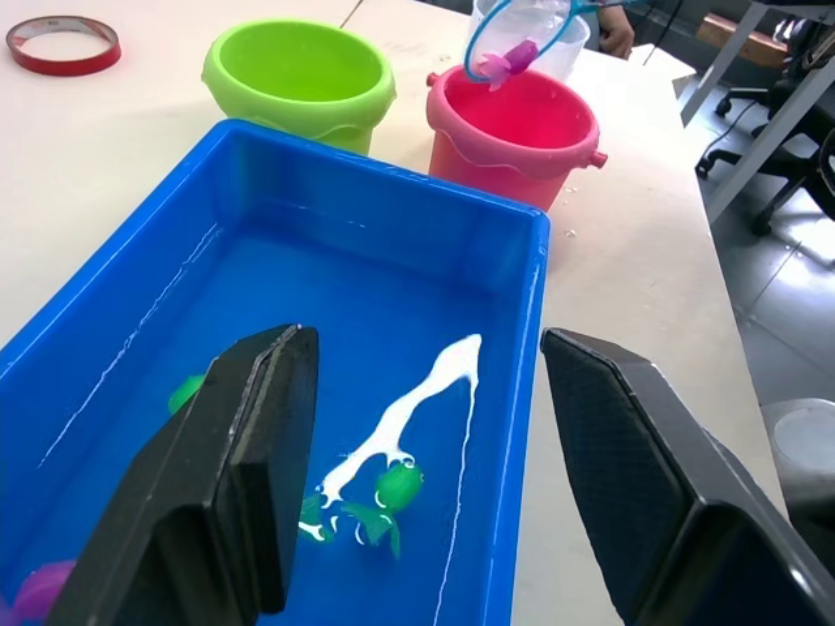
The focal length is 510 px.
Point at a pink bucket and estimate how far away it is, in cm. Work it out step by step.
Pixel: (540, 116)
Opposite edges: (427, 105), (604, 161)
Size in pixels = √((604 - 427)² + (161 - 105)²) = 186 px
Physical size ≈ 12.4 cm
Depth = focal length · physical size / size in pixels = 510 · 12.4 / 186 = 34.0 cm
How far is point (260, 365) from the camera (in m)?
0.071
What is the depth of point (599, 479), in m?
0.072
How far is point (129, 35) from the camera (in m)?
0.493
